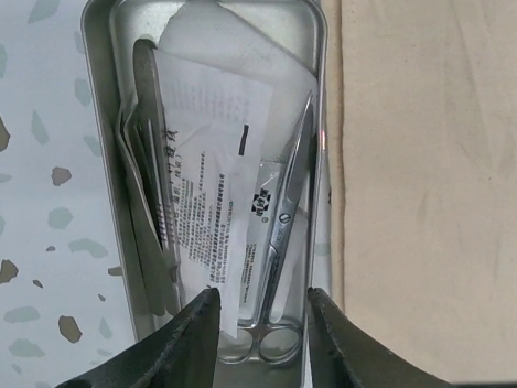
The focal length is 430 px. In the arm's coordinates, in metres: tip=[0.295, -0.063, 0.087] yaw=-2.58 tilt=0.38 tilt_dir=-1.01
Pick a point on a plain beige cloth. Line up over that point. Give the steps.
Plain beige cloth: pixel (483, 83)
Spot straight below the gripper: (269, 211)
Error right in the image ≈ 0.093 m
Error up in the image ≈ 0.060 m
Image right, in the arm's axes = (cos(yaw), sin(yaw)) = (cos(-2.58), sin(-2.58)) = (-0.846, -0.533)
Image up, in the arm's axes = (-sin(yaw), cos(yaw)) = (0.533, -0.846)
Move = error right * image right + error up * image up = 0.093 * (-0.846, -0.533) + 0.060 * (0.533, -0.846) = (-0.047, -0.100) m
New position = tip + move = (0.295, -0.063) + (-0.047, -0.100) = (0.248, -0.163) m
Length of the move = sqrt((-0.047)^2 + (-0.100)^2) = 0.110 m
Lined up before the move (within 0.02 m)? 0.110 >= 0.02, so no
